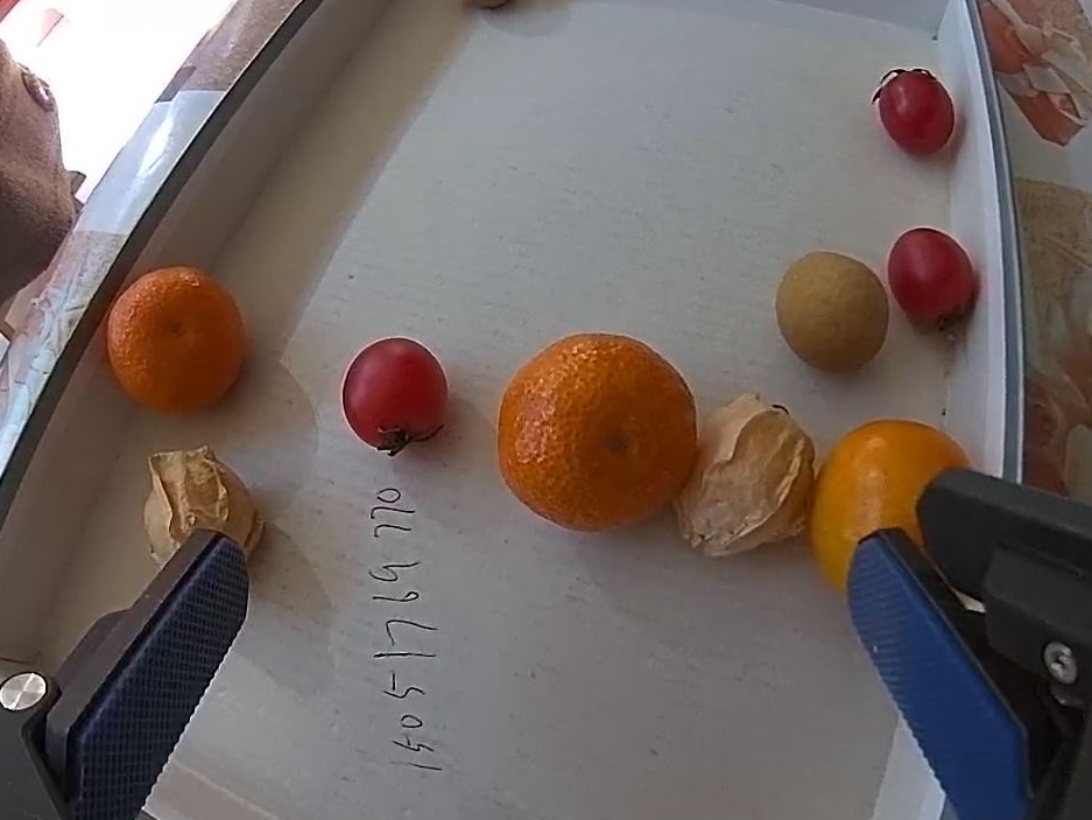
Mirror the photo across its vertical centre line. From the red tomato at (390, 385), which way is the orange at (598, 422) now, left or right?
Options: left | right

left

To push the orange at (598, 422) toward the red tomato at (390, 385), should I put my hand on the left or right side of the orange at (598, 422), as seen from the camera?
Options: right | left

right

